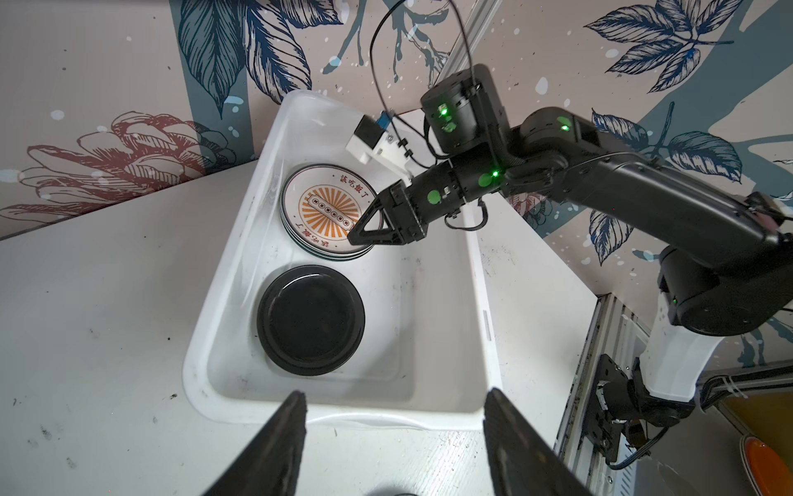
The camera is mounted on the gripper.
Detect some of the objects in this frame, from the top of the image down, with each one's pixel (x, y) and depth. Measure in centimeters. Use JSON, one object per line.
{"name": "white orange patterned plate", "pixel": [321, 203], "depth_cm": 49.5}
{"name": "black plate", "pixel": [310, 319], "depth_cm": 40.9}
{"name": "white plastic bin", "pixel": [426, 357], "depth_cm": 44.0}

